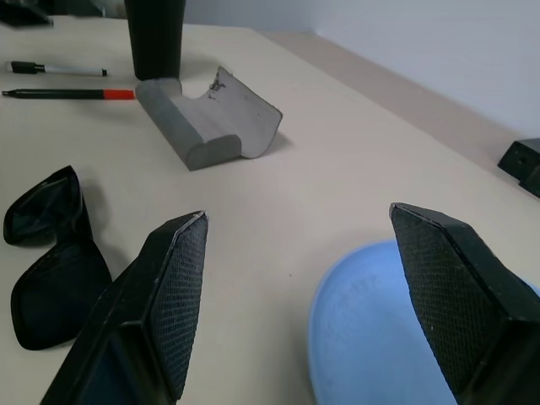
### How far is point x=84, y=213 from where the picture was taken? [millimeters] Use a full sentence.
Along the camera's viewing axis, point x=84, y=213 is 224 millimeters out.

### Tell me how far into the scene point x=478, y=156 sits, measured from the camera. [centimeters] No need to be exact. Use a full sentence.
The distance from the camera to point x=478, y=156 is 46 centimeters.

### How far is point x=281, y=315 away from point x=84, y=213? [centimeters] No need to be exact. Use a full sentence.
Between point x=281, y=315 and point x=84, y=213, the distance is 15 centimeters.

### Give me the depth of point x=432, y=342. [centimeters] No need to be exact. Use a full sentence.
From where the picture was taken, point x=432, y=342 is about 8 centimeters away.

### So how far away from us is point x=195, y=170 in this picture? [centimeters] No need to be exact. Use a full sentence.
The depth of point x=195, y=170 is 31 centimeters.

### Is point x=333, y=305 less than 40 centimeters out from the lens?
Yep

